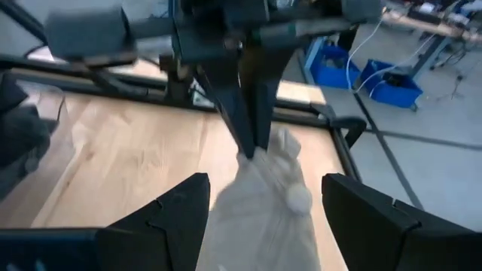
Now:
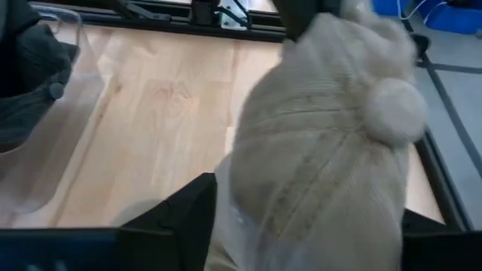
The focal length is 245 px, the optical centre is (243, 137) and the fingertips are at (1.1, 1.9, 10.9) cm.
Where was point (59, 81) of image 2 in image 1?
[36, 156]
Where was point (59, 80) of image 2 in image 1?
[35, 155]
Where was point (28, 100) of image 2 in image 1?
[4, 175]
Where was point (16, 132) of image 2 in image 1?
out of view
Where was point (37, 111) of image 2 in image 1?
[9, 186]
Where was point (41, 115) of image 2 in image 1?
[12, 188]
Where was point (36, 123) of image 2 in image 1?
[6, 196]
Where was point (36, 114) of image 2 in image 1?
[7, 188]
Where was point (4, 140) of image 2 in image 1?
out of view
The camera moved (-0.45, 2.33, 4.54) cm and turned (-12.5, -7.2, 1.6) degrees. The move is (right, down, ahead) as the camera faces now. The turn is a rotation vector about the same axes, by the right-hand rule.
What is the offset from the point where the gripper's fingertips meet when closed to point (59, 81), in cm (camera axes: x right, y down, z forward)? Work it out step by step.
Match in image 1: (36, 156)
Lens distortion: small
Without the rotation = (36, 156) rotated by (12.5, 7.2, -1.6) degrees = (83, 108)
Shift in y = 108 - 81 = 27 px
Pixels from centre = 108 - 137 = -29 px
Depth = (focal length * move down - pixels from centre * move ahead) / shift = (245 * 2.33 - (-29) * 4.54) / 27 = (570.85 - (-131.66)) / 27 = 702.51 / 27 = 26.0 cm
Right of the camera ≈ -19.7 cm
Down from the camera ≈ -6.0 cm
Offset = (right, down, depth) - fingertips = (-19.7, -6.0, 26.0) - (1.1, 1.9, 10.9) = (-20.8, -7.9, 15.1) cm
Would closing now pinch that exact spot? no
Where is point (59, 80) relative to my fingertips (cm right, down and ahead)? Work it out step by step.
Match in image 1: (35, 155)
Lens distortion: small
Without the rotation = (35, 155) rotated by (12.5, 7.2, -1.6) degrees = (82, 107)
Shift in y = 107 - 80 = 27 px
Pixels from centre = 107 - 137 = -30 px
Depth = (focal length * move down - pixels from centre * move ahead) / shift = (245 * 2.33 - (-30) * 4.54) / 27 = (570.85 - (-136.2)) / 27 = 707.05 / 27 = 26.2 cm
Right of the camera ≈ -19.9 cm
Down from the camera ≈ -6.2 cm
Offset = (right, down, depth) - fingertips = (-19.9, -6.2, 26.2) - (1.1, 1.9, 10.9) = (-21.0, -8.1, 15.3) cm
Would closing now pinch that exact spot? no
